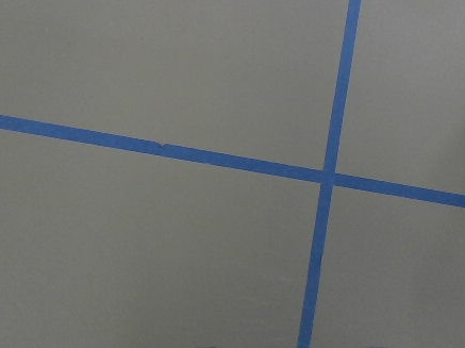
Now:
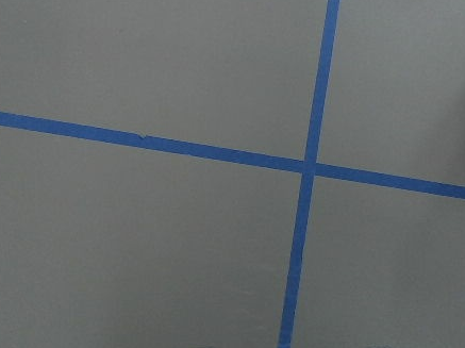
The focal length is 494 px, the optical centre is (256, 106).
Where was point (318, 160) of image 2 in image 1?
[337, 170]
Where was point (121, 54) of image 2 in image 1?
[141, 62]
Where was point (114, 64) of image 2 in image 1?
[134, 72]
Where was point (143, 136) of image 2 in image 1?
[162, 144]
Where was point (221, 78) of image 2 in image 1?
[241, 86]
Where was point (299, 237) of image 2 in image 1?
[317, 248]
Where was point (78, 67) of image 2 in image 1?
[98, 75]
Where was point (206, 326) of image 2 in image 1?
[223, 336]
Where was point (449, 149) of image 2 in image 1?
out of view
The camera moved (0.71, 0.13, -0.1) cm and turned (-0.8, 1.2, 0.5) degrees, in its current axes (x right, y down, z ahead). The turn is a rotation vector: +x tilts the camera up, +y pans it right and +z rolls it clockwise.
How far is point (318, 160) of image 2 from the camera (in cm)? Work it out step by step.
Match in image 1: (337, 170)
Lens distortion: small
With the camera's turn undone = (337, 170) rotated by (0.8, -1.2, -0.5) degrees = (327, 162)
Disparity in x = 327 - 318 = 9 px, too small to triangulate
Estimated depth ≈ 39.9 cm
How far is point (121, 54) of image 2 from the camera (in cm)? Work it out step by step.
Match in image 1: (141, 62)
Lens distortion: small
With the camera's turn undone = (141, 62) rotated by (0.8, -1.2, -0.5) degrees = (129, 56)
Disparity in x = 129 - 121 = 8 px, too small to triangulate
Estimated depth ≈ 38.4 cm
